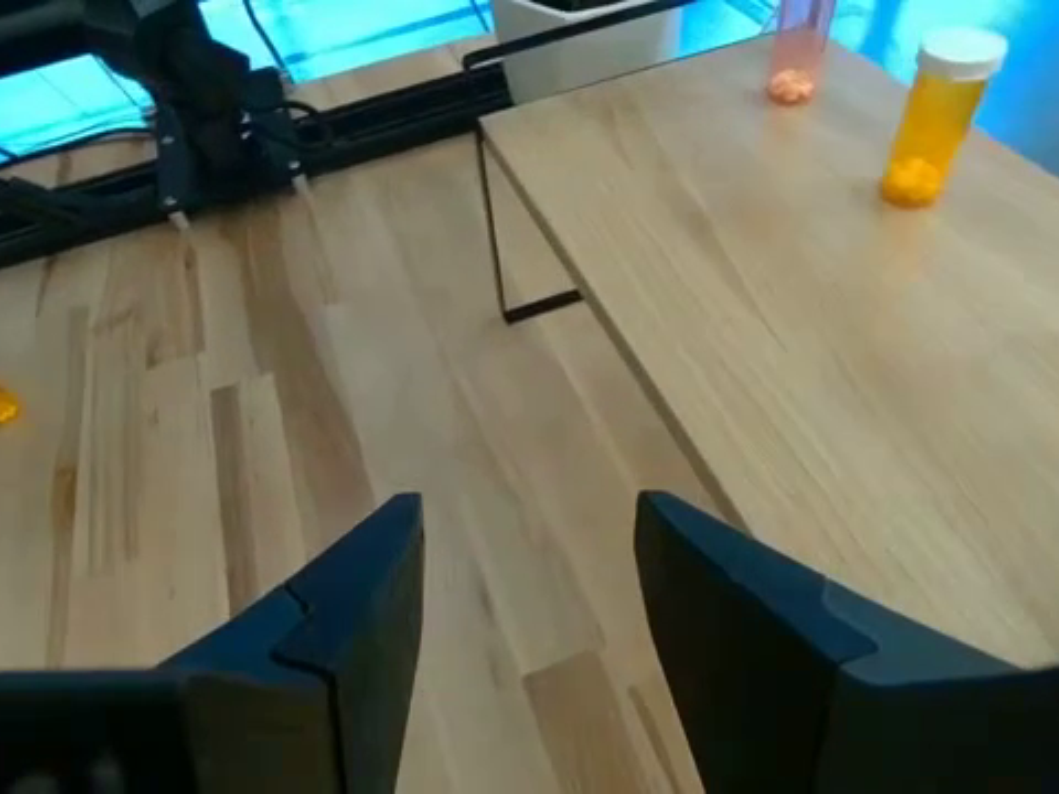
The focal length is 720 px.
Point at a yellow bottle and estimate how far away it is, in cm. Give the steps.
Position in the image: (960, 51)
Edges: (908, 106), (969, 126)
Span in pixels = √((969 - 908)² + (126 - 106)²) = 64 px
Physical span ≈ 2.4 cm
Distance from the camera = focal length × physical span / span in pixels = 720 × 2.4 / 64 = 27.0 cm
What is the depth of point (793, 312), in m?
0.262
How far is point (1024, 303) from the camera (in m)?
0.251
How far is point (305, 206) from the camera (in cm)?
60.7
